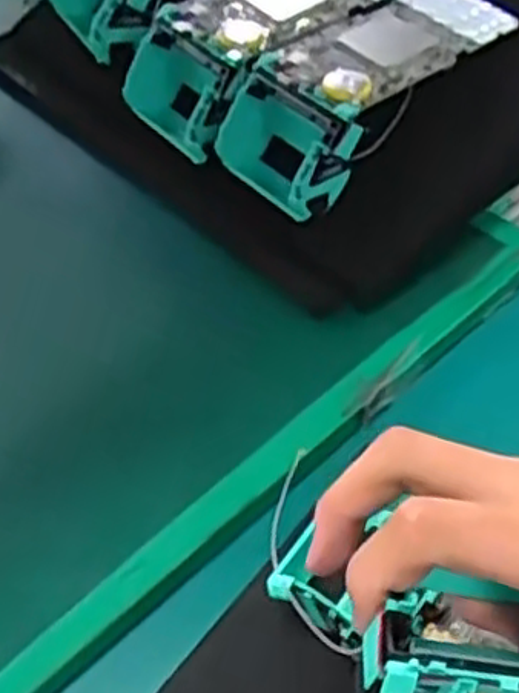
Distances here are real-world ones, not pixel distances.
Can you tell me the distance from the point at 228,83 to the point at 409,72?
0.319 feet

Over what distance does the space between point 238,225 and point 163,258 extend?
51 mm

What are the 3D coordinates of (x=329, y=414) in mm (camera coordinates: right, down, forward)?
(34, 33, 455)

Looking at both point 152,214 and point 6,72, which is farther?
point 6,72

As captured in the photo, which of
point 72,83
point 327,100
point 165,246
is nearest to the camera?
point 327,100

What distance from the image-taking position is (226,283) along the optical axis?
1.755 ft

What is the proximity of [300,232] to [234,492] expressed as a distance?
0.519 ft

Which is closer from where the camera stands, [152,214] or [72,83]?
[152,214]

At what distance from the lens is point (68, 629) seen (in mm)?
398

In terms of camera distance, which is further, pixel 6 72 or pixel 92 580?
pixel 6 72

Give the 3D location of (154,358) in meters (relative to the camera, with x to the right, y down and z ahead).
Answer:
(-0.057, 0.008, 0.529)

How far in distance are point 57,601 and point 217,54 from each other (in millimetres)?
297

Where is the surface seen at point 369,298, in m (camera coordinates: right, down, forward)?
(0.059, -0.025, 0.499)

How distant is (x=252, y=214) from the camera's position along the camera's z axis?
531mm

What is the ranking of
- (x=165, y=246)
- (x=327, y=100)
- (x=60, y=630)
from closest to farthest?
(x=60, y=630) → (x=327, y=100) → (x=165, y=246)

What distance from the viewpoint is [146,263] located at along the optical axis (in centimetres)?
56.0

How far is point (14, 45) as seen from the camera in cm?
66.6

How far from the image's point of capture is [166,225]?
1.849ft

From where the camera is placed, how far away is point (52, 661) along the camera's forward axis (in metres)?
0.39

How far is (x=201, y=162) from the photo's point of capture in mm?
545

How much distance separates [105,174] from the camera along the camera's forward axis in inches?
23.79

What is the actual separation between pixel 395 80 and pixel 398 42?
0.04 m

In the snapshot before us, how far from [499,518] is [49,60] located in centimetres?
50.9
